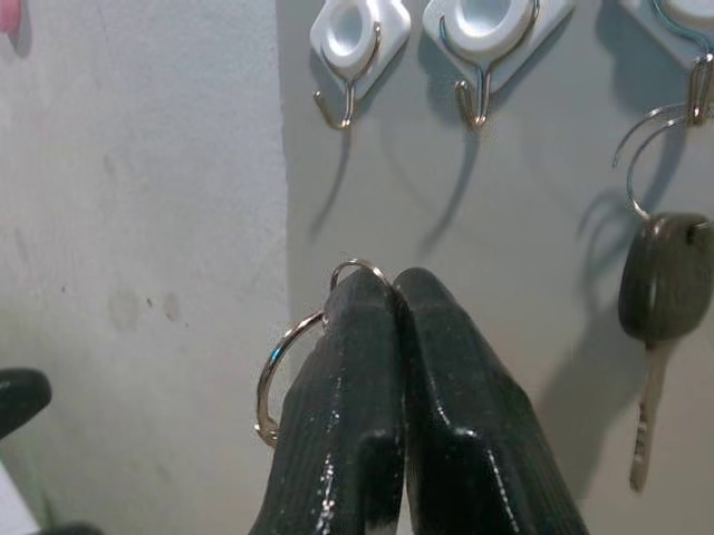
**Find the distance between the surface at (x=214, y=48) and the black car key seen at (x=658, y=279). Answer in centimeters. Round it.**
I get 24 centimeters.

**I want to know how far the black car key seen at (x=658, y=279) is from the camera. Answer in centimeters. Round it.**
10 centimeters.

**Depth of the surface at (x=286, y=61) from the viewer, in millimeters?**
Depth: 210 millimeters.

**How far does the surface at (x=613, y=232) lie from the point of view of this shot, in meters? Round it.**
0.13 meters or so.

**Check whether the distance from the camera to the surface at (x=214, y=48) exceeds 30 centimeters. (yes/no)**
No

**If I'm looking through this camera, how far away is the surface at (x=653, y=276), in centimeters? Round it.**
Estimated at 10 centimeters.

